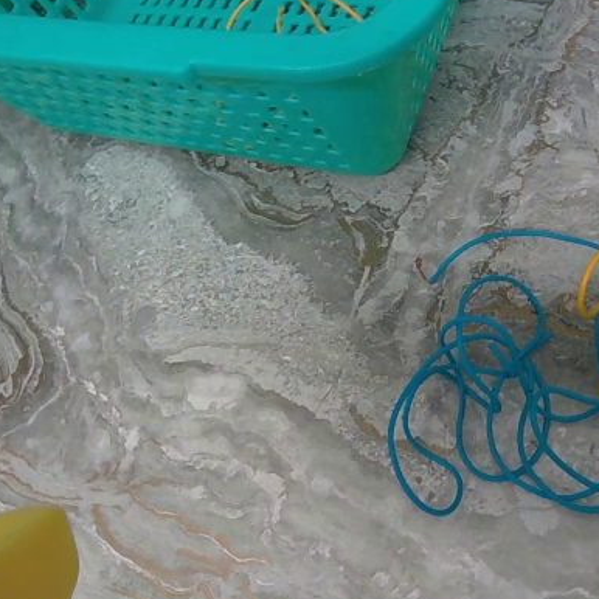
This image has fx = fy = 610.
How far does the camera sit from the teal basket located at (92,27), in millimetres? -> The camera's distance to the teal basket located at (92,27) comes out to 173 millimeters.
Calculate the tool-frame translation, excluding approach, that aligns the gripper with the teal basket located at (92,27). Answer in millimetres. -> To center the teal basket located at (92,27) on the tool axis, the gripper moves 79 millimeters to the left and 69 millimeters up.
